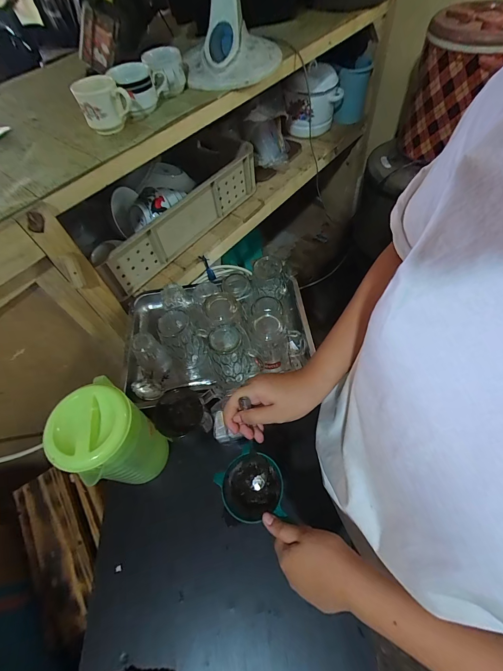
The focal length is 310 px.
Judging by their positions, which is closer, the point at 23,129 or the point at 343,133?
the point at 23,129

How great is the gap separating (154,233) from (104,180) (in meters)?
0.212

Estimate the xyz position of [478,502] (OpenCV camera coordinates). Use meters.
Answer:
(0.120, 0.088, 0.163)

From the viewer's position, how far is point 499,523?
0.154m

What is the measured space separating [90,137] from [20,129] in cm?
17.8

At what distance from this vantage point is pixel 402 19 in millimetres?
1006

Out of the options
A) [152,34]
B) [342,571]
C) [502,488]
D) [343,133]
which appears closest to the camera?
[502,488]

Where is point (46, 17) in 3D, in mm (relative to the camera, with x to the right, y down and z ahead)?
(-1234, -1915, 1830)

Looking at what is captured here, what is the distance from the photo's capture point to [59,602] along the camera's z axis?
0.544 m

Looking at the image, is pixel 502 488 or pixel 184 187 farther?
pixel 184 187

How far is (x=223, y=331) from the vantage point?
1.759 feet

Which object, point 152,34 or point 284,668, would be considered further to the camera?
point 152,34

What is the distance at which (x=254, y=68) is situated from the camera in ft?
2.186

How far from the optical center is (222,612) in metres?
0.442

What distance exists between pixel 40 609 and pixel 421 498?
67.6cm

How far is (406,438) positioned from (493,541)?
6.7 centimetres

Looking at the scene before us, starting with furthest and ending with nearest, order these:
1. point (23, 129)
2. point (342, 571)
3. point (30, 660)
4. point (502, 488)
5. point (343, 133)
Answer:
point (343, 133) → point (23, 129) → point (30, 660) → point (342, 571) → point (502, 488)

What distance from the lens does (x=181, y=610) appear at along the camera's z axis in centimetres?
44.6

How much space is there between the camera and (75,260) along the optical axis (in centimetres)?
57.4

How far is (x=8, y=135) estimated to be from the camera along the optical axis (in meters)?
0.609

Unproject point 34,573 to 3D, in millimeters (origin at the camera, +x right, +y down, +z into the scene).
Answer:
(-394, 433, 562)

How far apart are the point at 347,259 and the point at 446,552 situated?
56.59 inches

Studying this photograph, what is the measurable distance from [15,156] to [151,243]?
0.970ft
